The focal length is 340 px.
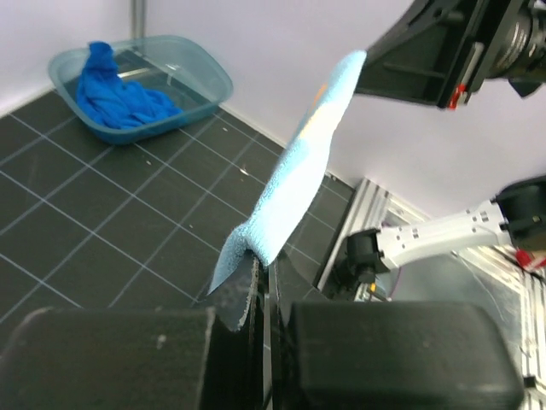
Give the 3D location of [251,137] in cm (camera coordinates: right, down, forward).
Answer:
(-5.7, -17.7, 85.3)

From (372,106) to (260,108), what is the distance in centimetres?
29.2

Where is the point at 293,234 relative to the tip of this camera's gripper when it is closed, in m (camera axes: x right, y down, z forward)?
(0.047, 0.042, 0.590)

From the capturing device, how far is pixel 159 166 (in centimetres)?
71.1

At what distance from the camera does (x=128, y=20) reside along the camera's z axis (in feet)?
2.797

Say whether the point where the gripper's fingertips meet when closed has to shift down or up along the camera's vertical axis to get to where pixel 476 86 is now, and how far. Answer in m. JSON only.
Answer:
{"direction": "up", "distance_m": 0.109}

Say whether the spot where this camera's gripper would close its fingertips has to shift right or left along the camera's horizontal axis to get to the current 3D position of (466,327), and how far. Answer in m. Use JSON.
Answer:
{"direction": "right", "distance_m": 0.022}

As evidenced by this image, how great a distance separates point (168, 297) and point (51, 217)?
0.817ft

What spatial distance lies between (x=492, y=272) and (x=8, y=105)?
1195 mm

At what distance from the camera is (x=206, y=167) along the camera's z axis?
753 millimetres

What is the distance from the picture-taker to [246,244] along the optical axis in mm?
128

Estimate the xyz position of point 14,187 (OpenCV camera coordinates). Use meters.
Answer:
(-0.458, -0.034, 0.585)

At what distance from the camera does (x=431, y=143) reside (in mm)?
771

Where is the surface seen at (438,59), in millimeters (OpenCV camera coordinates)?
(126, -113, 255)

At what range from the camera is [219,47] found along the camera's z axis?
825 millimetres

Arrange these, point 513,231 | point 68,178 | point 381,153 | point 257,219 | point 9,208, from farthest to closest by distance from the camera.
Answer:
1. point 381,153
2. point 68,178
3. point 9,208
4. point 513,231
5. point 257,219

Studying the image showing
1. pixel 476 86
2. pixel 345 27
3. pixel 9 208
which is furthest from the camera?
pixel 345 27

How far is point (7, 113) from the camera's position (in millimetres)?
656

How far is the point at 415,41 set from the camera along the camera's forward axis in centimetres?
24.6

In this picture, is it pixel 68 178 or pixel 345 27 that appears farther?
pixel 345 27

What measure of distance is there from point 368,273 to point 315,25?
517mm

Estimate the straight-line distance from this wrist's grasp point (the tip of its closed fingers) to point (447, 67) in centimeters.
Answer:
21.1

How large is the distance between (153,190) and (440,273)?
0.699 metres

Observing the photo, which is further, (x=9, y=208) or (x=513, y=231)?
(x=9, y=208)

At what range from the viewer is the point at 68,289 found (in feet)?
1.744

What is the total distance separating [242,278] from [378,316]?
6.7 cm

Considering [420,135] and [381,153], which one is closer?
[420,135]
